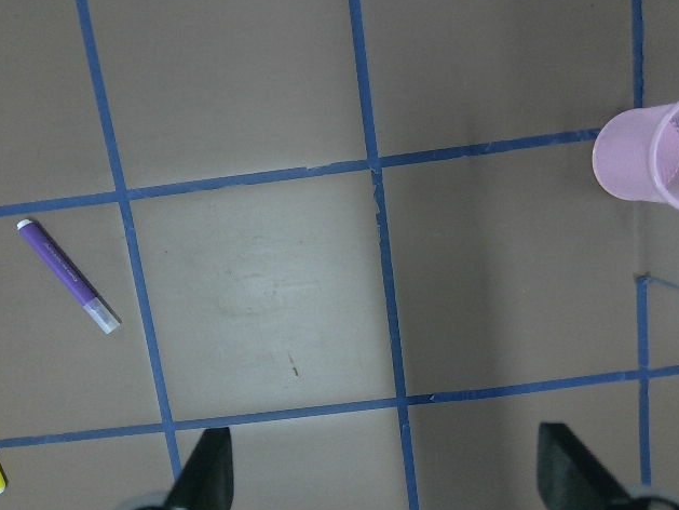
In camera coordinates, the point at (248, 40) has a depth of 45 cm.
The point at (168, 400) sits 51 cm from the camera.
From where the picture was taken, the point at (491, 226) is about 47 cm away.
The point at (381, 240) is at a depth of 48 cm.
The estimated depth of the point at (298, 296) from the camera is 49 cm.
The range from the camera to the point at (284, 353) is 50 cm.
